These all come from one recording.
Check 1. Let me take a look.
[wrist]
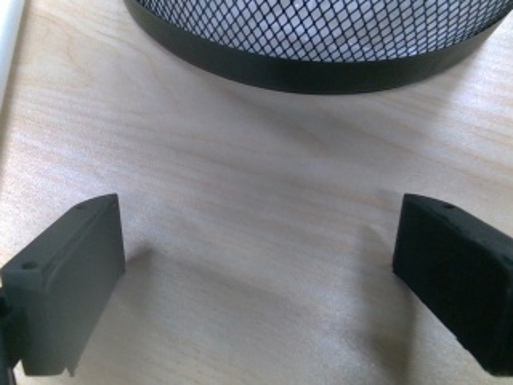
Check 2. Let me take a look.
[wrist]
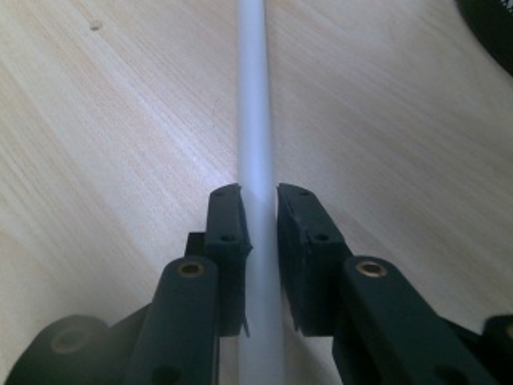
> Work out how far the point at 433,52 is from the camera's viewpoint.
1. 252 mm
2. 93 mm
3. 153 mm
3.
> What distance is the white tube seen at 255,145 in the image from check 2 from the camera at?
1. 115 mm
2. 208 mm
1.
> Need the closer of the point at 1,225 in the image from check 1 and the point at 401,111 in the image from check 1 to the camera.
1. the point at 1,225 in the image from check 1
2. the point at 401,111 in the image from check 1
1.
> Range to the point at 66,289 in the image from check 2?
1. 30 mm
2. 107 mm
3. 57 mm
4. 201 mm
2.
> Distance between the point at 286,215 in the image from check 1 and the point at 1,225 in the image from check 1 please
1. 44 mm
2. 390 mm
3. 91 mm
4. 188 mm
3.
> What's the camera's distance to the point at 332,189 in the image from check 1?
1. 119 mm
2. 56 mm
1.
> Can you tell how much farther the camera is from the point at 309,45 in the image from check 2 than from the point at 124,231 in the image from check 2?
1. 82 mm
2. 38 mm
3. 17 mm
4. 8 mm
2.
